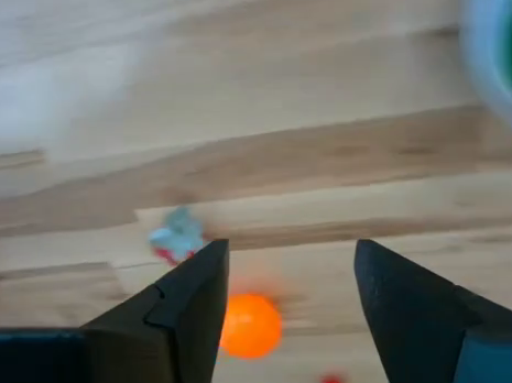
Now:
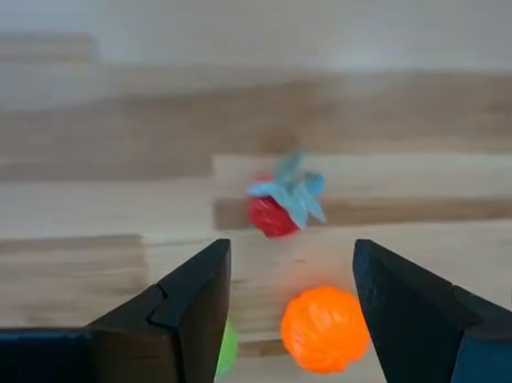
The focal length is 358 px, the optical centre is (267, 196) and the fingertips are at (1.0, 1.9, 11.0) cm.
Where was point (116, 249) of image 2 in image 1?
[97, 270]
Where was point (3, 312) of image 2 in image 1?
[47, 309]
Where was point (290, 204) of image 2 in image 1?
[178, 242]
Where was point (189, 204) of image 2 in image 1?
[128, 241]
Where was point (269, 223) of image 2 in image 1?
[164, 258]
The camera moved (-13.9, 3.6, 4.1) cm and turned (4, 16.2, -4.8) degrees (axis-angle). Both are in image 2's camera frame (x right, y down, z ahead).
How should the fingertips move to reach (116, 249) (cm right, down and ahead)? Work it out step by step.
Match in image 1: (97, 270)
Lens distortion: small
With the camera's turn undone = (97, 270) rotated by (-4, -16.2, 4.8) degrees = (-65, 293)
Shift in x = -65 - 116 = -181 px
Pixels from centre = -65 - 267 = -332 px
Depth = (focal length × move right - pixels from centre × move ahead) / shift = (358 × (-13.9) - (-332) × 4.1) / (-181) = (-4976.2 - (-1361.2)) / (-181) = -3615 / (-181) = 20.0 cm
Right of the camera = (x - centre x) × depth / focal length = (116 - 267) × 20.0 / 358 = -8.4 cm
Down from the camera = (y - centre y) × depth / focal length = (249 - 196) × 20.0 / 358 = 3.0 cm
Offset = (right, down, depth) - fingertips = (-8.4, 3.0, 20.0) - (1.0, 1.9, 11.0) = (-9.4, 1.1, 9.0) cm
Would the fingertips close on that exact spot? no
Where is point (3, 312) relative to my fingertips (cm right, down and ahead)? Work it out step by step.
Match in image 1: (47, 309)
Lens distortion: small
With the camera's turn undone = (47, 309) rotated by (-4, -16.2, 4.8) degrees = (-152, 343)
Shift in x = -152 - 3 = -155 px
Pixels from centre = -152 - 267 = -419 px
Depth = (focal length × move right - pixels from centre × move ahead) / shift = (358 × (-13.9) - (-419) × 4.1) / (-155) = (-4976.2 - (-1717.9)) / (-155) = -3258.3 / (-155) = 21.0 cm
Right of the camera ≈ -15.7 cm
Down from the camera ≈ 6.9 cm
Offset = (right, down, depth) - fingertips = (-15.7, 6.9, 21.0) - (1.0, 1.9, 11.0) = (-16.7, 5.0, 10.0) cm
Would the fingertips close on that exact spot? no
